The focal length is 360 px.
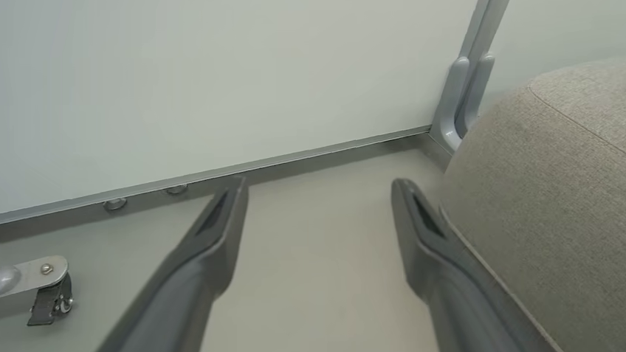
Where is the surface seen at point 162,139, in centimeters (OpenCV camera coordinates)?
(-22.8, -5.5, 54.7)

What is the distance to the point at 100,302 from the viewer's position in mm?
512

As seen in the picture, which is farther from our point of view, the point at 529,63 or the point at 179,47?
the point at 529,63

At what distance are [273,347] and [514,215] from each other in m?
0.352

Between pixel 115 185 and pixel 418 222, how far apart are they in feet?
1.917

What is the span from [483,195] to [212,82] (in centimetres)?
40.2

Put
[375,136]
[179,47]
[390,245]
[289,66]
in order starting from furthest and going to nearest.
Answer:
1. [375,136]
2. [390,245]
3. [289,66]
4. [179,47]

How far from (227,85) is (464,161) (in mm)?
356

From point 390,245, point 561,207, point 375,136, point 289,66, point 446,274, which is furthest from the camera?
point 375,136

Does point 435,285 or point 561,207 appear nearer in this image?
point 435,285

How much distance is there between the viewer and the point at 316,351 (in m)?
0.492

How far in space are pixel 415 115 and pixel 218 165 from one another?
0.415 meters

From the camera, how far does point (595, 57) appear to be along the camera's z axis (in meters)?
0.889

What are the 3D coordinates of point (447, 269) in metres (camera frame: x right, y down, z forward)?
(0.028, 0.019, 0.074)

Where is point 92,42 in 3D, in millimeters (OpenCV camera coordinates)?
(-263, -160, 422)

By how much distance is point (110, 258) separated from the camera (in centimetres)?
56.7

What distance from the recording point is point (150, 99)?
1.636ft

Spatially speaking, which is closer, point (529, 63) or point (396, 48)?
point (396, 48)

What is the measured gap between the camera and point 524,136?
0.412m

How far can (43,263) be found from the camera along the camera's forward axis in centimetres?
46.8

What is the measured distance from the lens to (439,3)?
0.599 metres

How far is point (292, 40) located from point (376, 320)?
43.2cm

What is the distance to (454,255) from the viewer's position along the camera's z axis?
0.077 meters
